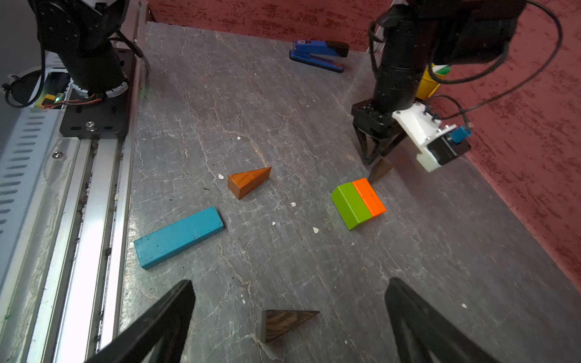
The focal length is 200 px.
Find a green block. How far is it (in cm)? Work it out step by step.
Location: (348, 201)
Edge pixels: (339, 211), (361, 198)
Apparent span = √((361 - 339)² + (211 - 198)²) = 26 px
True span ≈ 3.9 cm
Distance from the camera = focal length × true span / apparent span = 200 × 3.9 / 26 = 30.0 cm
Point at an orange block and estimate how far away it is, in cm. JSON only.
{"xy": [376, 207], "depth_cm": 31.3}
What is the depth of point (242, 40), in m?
0.523
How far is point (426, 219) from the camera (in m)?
0.368
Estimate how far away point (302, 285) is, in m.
0.255
